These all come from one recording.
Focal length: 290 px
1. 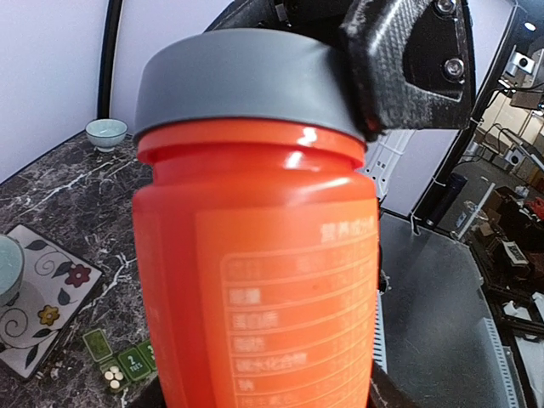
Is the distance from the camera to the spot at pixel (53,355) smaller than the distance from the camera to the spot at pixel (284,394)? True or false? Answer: False.
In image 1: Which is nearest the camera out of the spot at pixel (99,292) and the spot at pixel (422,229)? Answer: spot at pixel (99,292)
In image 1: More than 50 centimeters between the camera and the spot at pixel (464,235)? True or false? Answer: True.
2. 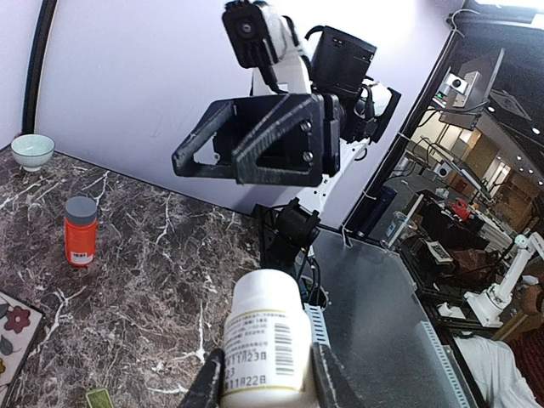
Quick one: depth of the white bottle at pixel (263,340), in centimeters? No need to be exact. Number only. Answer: 8
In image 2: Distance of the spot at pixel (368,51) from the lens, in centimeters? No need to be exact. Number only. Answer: 23
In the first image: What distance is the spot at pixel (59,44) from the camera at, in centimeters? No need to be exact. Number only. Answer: 51
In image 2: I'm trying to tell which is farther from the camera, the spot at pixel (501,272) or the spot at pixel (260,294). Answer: spot at pixel (501,272)
